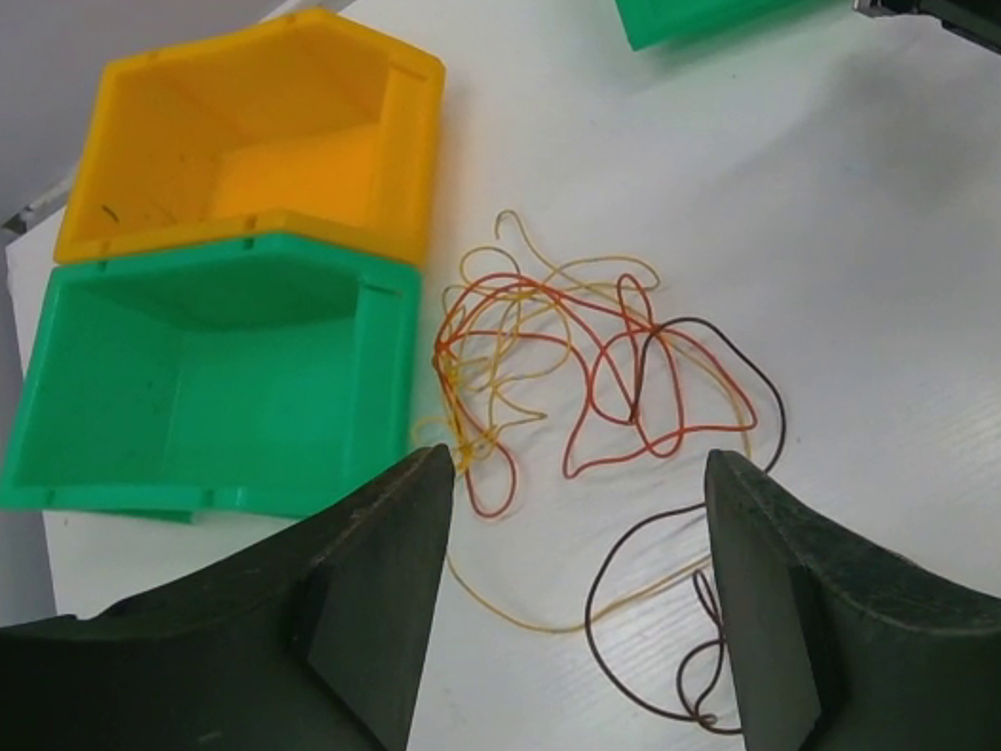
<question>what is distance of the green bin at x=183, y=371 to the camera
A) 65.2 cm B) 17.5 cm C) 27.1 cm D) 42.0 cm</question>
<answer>D) 42.0 cm</answer>
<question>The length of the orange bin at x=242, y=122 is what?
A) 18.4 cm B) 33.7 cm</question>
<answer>A) 18.4 cm</answer>
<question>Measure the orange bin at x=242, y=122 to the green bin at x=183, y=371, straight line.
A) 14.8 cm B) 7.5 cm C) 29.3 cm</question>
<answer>A) 14.8 cm</answer>
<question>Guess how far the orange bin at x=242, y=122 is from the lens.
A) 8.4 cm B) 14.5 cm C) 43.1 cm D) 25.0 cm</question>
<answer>C) 43.1 cm</answer>
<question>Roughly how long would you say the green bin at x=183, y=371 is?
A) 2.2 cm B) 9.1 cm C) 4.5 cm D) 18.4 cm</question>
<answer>D) 18.4 cm</answer>
